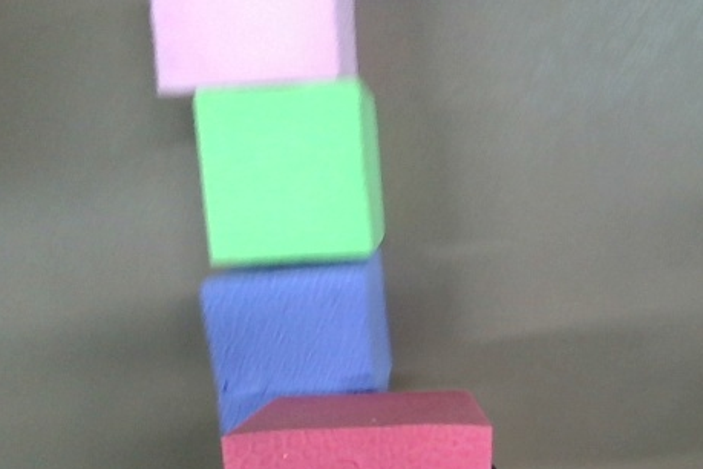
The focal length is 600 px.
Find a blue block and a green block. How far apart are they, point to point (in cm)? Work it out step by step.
Blue block: at (299, 330), depth ≈ 20.4 cm
Green block: at (288, 154), depth ≈ 19.5 cm
Offset across the image ≈ 5.9 cm
Depth offset = 20.4 - 19.5 = 0.9 cm
Straight-line distance = √(offset across the image² + depth offset²) = √(5.9² + 0.9²) = 6.0 cm
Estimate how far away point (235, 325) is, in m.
0.207
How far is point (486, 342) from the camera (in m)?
0.270
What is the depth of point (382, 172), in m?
0.260
